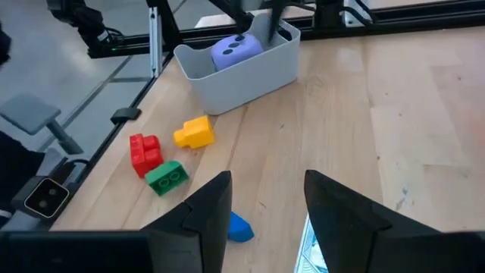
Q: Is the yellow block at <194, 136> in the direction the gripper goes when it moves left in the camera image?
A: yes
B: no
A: A: yes
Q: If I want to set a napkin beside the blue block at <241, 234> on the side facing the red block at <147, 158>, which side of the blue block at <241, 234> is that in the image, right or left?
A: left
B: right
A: A: left
